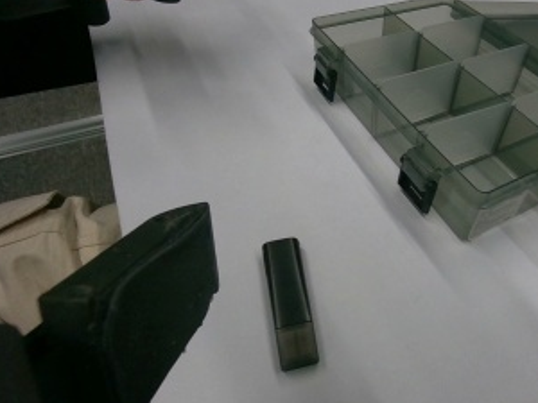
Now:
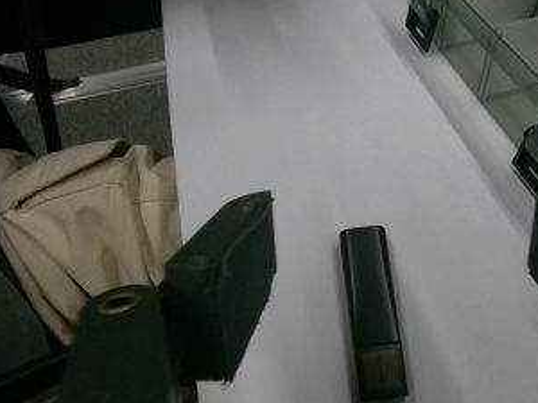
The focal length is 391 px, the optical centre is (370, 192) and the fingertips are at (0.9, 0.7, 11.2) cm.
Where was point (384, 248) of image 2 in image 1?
[298, 254]
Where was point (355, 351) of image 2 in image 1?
[276, 335]
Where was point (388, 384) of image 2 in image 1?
[303, 353]
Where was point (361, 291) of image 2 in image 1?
[280, 287]
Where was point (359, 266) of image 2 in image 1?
[277, 269]
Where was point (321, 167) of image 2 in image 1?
[247, 197]
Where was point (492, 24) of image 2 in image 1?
[373, 79]
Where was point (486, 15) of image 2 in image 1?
[373, 72]
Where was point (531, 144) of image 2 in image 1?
[406, 167]
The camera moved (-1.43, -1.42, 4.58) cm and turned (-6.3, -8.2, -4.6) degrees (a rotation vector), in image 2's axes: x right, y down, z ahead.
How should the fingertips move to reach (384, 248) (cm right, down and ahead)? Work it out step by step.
Same point in image 1: (298, 254)
Lens distortion: small
Corrected for the turn = (298, 254) rotated by (6.3, 8.2, 4.6) degrees = (352, 206)
Disparity in y = 206 - 248 = -42 px
Pixels from centre = 206 - 192 = 14 px
Depth = (focal length · move down - pixels from centre · move ahead) / disparity = (391 · (-1.42) - 14 · 4.58) / (-42) = (-555.22 - 64.12) / (-42) = -619.34 / (-42) = 14.7 cm
Right of the camera = (x - centre x) · depth / focal length = (384 - 370) · 14.7 / 391 = 0.5 cm
Down from the camera = (y - centre y) · depth / focal length = (248 - 192) · 14.7 / 391 = 2.1 cm
Offset = (right, down, depth) - fingertips = (0.5, 2.1, 14.7) - (0.9, 0.7, 11.2) = (-0.4, 1.4, 3.5) cm
Between the fingers? no
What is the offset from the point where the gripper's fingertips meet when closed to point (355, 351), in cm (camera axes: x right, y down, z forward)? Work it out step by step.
Same point in image 1: (276, 335)
Lens distortion: small
Corrected for the turn = (276, 335) rotated by (6.3, 8.2, 4.6) degrees = (327, 280)
Disparity in y = 280 - 351 = -71 px
Pixels from centre = 280 - 192 = 88 px
Depth = (focal length · move down - pixels from centre · move ahead) / disparity = (391 · (-1.42) - 88 · 4.58) / (-71) = (-555.22 - 403.04) / (-71) = -958.26 / (-71) = 13.5 cm
Right of the camera = (x - centre x) · depth / focal length = (355 - 370) · 13.5 / 391 = -0.5 cm
Down from the camera = (y - centre y) · depth / focal length = (351 - 192) · 13.5 / 391 = 5.5 cm
Offset = (right, down, depth) - fingertips = (-0.5, 5.5, 13.5) - (0.9, 0.7, 11.2) = (-1.4, 4.8, 2.3) cm
Between the fingers? no
